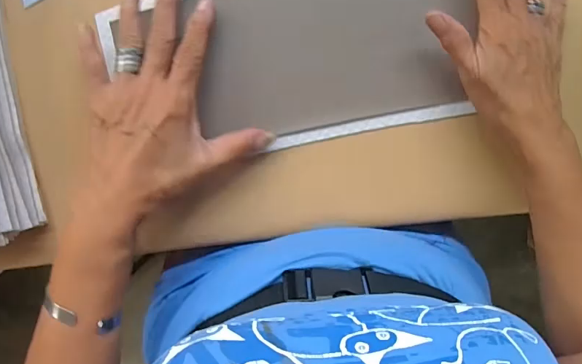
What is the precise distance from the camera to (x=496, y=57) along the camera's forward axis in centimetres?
25.4

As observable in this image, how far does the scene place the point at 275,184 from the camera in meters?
0.323

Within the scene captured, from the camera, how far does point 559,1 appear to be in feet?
0.878

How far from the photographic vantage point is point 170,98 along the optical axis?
26.5 cm

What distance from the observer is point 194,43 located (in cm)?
26.9

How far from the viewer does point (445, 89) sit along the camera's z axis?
31.0 cm

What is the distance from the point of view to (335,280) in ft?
0.882

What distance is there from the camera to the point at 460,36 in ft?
0.856

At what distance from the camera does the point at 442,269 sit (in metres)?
0.304
